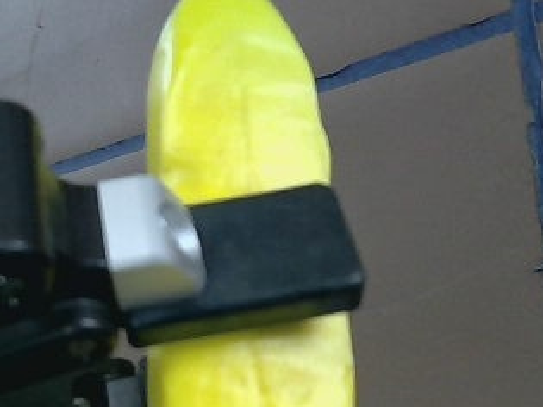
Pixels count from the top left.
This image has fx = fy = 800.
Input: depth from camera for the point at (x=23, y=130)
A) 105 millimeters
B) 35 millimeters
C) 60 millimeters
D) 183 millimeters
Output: A) 105 millimeters
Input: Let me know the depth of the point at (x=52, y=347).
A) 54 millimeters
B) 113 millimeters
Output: B) 113 millimeters
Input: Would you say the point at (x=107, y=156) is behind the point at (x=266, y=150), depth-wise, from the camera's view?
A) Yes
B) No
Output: A) Yes
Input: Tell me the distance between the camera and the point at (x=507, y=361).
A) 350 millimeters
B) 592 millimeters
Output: A) 350 millimeters
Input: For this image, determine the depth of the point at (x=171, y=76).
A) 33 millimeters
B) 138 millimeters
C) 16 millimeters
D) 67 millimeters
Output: B) 138 millimeters
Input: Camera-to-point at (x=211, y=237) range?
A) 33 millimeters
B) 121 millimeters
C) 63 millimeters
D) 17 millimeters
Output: B) 121 millimeters
